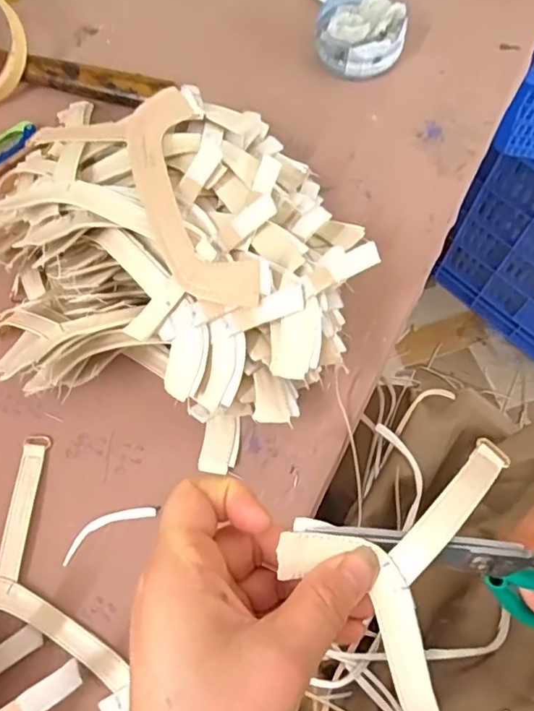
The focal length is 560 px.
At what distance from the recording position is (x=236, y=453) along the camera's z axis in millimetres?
353

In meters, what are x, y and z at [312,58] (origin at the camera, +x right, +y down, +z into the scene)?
(0.036, -0.243, 0.484)

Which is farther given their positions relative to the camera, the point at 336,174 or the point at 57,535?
the point at 336,174

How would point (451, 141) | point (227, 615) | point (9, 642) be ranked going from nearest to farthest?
point (227, 615), point (9, 642), point (451, 141)

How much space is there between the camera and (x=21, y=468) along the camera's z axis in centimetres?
34.4

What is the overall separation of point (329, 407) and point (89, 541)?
0.173 m

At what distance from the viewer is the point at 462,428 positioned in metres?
0.422

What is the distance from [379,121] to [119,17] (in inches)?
9.80

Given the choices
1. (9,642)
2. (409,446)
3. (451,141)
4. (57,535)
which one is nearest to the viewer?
(9,642)

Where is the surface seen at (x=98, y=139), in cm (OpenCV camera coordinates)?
(-10.7, -13.5, 35.7)

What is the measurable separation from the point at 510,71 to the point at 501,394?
2.447 feet

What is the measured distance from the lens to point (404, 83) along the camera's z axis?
47.5 centimetres

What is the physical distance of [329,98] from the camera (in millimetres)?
468

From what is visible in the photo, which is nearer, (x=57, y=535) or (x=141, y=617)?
(x=141, y=617)

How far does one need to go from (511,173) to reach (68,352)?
32.54 inches

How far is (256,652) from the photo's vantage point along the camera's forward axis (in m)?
0.182

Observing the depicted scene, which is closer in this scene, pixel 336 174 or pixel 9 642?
pixel 9 642

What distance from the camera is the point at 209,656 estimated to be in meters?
0.179

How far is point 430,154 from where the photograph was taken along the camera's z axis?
17.75 inches

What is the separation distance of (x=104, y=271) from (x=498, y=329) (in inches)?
39.53

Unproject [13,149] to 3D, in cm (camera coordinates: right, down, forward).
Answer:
(-20.2, -16.4, 44.6)

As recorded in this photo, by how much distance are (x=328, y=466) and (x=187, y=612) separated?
7.09 inches

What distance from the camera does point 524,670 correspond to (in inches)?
12.30
